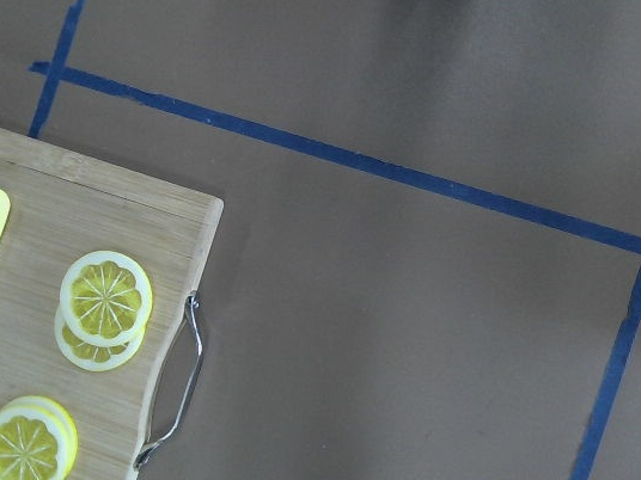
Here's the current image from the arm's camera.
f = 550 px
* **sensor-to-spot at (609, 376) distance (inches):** 13.1
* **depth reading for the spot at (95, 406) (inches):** 13.7
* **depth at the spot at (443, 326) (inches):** 13.6
